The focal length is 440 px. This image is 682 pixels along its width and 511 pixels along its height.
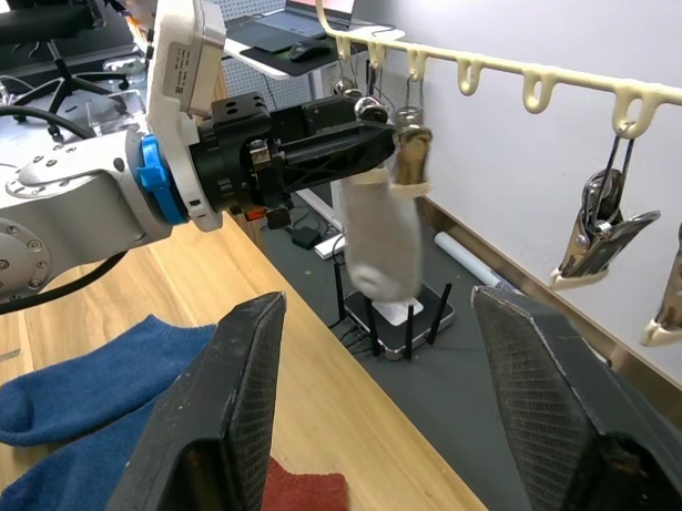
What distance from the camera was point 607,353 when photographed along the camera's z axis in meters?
1.03

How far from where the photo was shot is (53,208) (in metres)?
0.20

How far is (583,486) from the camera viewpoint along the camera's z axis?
0.06 m

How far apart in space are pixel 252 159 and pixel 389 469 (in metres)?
0.23

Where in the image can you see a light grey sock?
(382, 235)

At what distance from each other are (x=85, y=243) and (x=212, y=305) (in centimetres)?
23.0

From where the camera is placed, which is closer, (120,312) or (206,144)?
(206,144)

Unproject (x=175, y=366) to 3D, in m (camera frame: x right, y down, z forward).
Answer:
(-0.144, 0.097, 0.378)

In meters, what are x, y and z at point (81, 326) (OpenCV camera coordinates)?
(-0.262, 0.072, 0.436)

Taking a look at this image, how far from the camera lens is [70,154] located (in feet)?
0.71

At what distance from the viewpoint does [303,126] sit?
9.61 inches

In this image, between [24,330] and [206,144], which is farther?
[24,330]

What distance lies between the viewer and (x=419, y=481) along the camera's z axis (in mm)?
295

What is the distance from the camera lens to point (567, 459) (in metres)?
0.06

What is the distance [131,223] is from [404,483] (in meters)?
0.24

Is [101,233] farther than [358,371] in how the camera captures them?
No

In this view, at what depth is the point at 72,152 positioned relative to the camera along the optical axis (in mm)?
217

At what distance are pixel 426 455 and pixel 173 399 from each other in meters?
0.29
